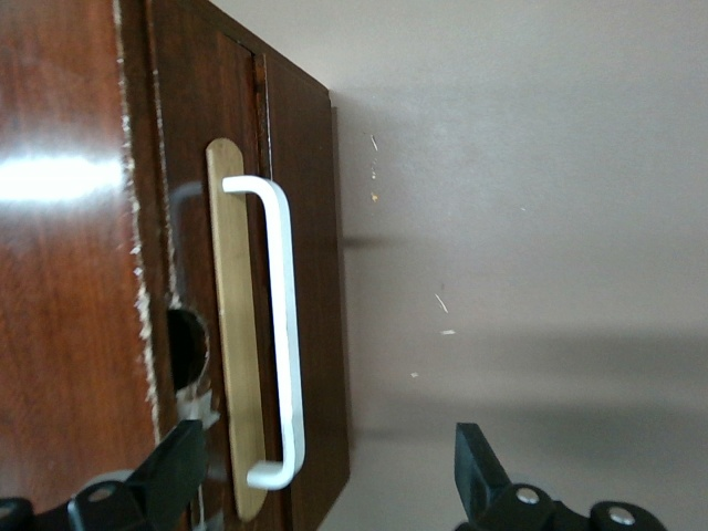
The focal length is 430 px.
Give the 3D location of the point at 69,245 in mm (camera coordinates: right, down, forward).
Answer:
(-127, -11, 187)

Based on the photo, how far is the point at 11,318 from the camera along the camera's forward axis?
0.205m

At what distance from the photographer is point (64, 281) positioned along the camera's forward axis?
190mm

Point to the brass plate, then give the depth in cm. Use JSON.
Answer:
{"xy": [235, 333], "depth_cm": 22.5}

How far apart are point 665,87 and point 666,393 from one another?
8.25 inches

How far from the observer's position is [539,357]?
326 mm

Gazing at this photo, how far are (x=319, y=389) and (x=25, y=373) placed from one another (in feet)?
0.587

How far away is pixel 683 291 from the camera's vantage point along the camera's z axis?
0.291 m

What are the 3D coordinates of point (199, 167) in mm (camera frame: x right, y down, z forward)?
(-75, -49, 204)

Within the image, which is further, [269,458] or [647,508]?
[647,508]

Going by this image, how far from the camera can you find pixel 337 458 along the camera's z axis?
35.5 cm

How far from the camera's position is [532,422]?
1.091 ft

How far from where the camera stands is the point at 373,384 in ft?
1.225

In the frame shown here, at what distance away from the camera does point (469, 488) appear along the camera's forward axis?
128 millimetres

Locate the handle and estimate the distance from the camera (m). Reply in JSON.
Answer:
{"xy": [282, 333], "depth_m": 0.215}

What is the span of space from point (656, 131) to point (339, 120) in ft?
0.759

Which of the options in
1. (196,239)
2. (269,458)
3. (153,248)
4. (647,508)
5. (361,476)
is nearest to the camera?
(153,248)

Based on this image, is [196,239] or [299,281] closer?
[196,239]

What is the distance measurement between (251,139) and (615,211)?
25.1 centimetres
